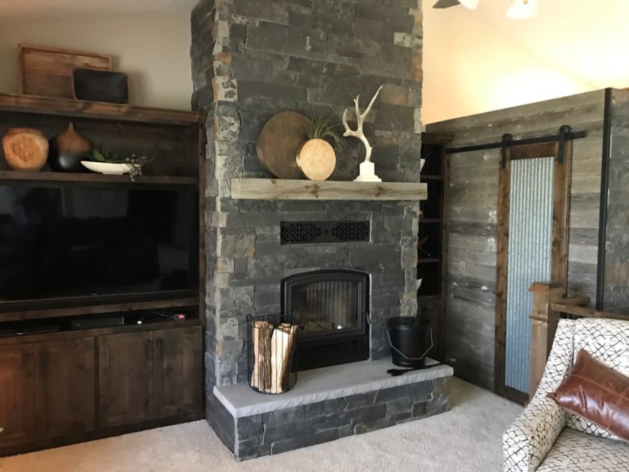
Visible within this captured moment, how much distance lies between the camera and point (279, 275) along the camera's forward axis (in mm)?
3596

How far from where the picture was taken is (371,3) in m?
3.81

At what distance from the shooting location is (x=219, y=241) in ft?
11.2

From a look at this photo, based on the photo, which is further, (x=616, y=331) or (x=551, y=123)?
(x=551, y=123)

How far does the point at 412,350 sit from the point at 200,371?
4.93 feet

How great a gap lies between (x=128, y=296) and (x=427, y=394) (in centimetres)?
221

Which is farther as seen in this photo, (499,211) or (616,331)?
(499,211)

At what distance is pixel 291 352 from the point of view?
10.9 feet

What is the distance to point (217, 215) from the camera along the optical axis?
11.3ft

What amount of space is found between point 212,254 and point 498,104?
338 cm

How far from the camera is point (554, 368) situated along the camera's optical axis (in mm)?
2830

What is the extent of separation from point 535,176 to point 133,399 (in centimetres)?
324

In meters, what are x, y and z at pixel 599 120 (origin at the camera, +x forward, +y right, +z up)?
(3.45, 1.86, 0.75)

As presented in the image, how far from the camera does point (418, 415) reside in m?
3.78

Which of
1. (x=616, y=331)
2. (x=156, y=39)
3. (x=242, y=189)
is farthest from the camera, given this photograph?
(x=156, y=39)

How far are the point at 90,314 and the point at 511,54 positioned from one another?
4534mm

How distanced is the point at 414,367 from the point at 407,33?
8.07 ft

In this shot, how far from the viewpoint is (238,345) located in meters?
3.49

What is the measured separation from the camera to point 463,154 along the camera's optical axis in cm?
457

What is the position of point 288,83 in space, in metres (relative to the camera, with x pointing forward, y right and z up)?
(3.55, -0.17, 1.02)

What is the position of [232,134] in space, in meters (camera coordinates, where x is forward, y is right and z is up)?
(3.39, -0.53, 0.65)

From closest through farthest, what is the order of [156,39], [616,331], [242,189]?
1. [616,331]
2. [242,189]
3. [156,39]

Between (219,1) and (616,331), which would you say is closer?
(616,331)
